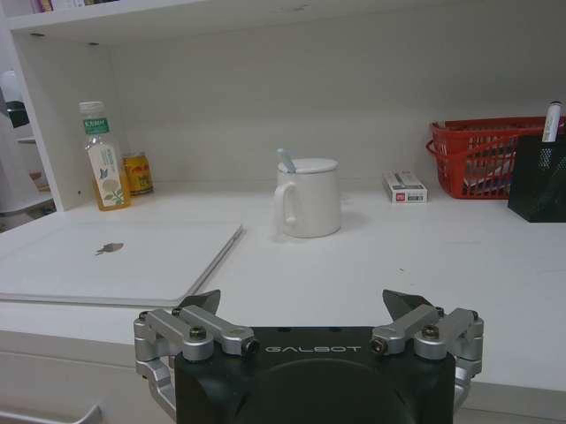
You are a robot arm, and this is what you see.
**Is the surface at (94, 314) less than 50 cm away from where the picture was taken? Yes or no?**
Yes

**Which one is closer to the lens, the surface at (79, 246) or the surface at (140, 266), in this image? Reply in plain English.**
Of the two, the surface at (79, 246) and the surface at (140, 266), the one nearest the camera is the surface at (140, 266).

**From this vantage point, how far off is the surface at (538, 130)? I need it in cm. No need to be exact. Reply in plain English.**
In this image, the depth of the surface at (538, 130) is roughly 50 cm.

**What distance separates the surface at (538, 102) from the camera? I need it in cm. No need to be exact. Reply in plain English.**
The camera is separated from the surface at (538, 102) by 65 cm.

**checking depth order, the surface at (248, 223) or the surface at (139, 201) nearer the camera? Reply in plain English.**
In the comparison between the surface at (248, 223) and the surface at (139, 201), the closer to the camera is the surface at (248, 223).

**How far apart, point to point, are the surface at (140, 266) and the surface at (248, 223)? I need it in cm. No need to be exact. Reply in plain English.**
The direct distance between the surface at (140, 266) and the surface at (248, 223) works out to 19 cm.

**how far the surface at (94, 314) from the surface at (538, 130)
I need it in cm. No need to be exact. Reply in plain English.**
The straight-line distance between the surface at (94, 314) and the surface at (538, 130) is 62 cm.

